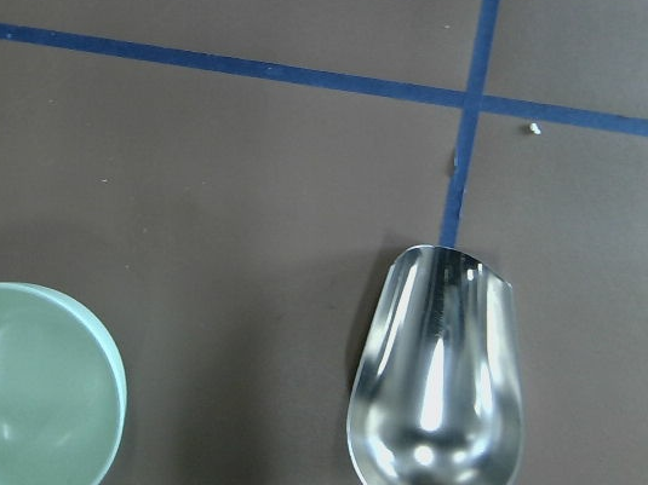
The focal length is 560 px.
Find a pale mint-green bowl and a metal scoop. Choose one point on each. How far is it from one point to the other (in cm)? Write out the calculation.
Pale mint-green bowl: at (6, 391), depth ≈ 35.4 cm
Metal scoop: at (434, 419), depth ≈ 31.9 cm
Offset in the image plane ≈ 26.0 cm
Depth offset = 35.4 - 31.9 = 3.5 cm
Distance = sqrt(offset in the image plane^2 + depth offset^2) = sqrt(26.0^2 + 3.5^2) = 26.2 cm
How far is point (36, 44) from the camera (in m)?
0.348
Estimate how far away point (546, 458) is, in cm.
34.2
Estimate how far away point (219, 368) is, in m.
0.353
